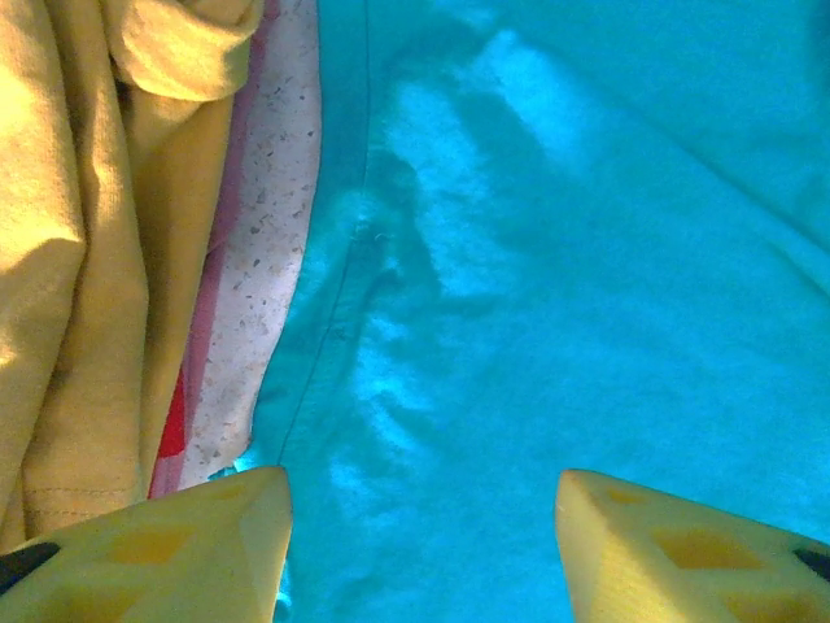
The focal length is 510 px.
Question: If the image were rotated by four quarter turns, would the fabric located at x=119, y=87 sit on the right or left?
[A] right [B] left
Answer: B

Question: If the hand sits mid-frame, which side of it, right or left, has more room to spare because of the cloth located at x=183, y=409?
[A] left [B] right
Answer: B

